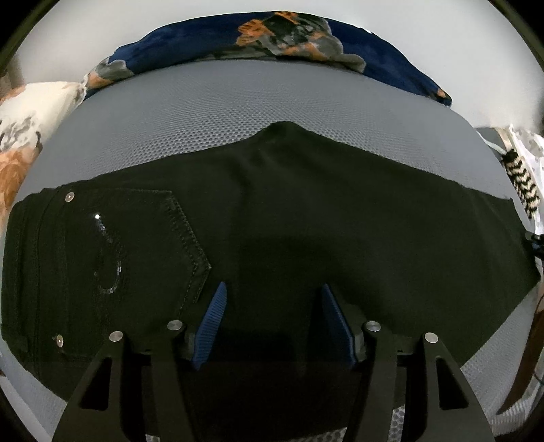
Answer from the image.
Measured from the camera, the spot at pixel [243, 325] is 0.108 meters away.
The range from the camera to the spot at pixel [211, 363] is 0.094 meters.
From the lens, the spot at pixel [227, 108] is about 0.217 meters away.
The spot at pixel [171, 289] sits 0.113 meters from the camera.
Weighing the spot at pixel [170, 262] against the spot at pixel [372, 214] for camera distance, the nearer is the spot at pixel [170, 262].
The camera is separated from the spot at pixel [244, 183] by 0.153 meters.
